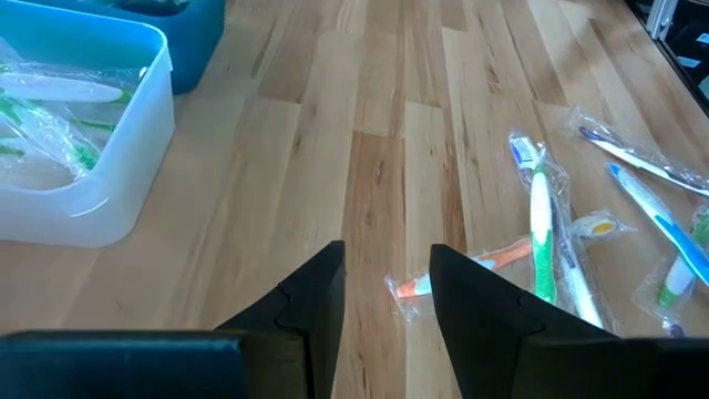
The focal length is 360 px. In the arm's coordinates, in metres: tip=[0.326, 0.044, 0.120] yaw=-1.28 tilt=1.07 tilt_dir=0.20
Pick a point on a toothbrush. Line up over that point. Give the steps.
Toothbrush: at (656, 210)
Spot straight below the gripper: (343, 373)
Error right in the image ~ 0.253 m
Error up in the image ~ 0.132 m
Image right, in the arm's axes = (cos(yaw), sin(yaw)) = (cos(-1.28), sin(-1.28)) = (0.287, -0.958)
Image up, in the arm's axes = (-sin(yaw), cos(yaw)) = (0.958, 0.287)
Move = error right * image right + error up * image up = 0.253 * (0.287, -0.958) + 0.132 * (0.958, 0.287) = (0.199, -0.204) m
Goal = tip + move = (0.326, 0.044) + (0.199, -0.204) = (0.525, -0.160) m
Length of the move = sqrt(0.199**2 + (-0.204)**2) = 0.285 m
Already lined up (within 0.02 m)? 0.285 >= 0.02, so no
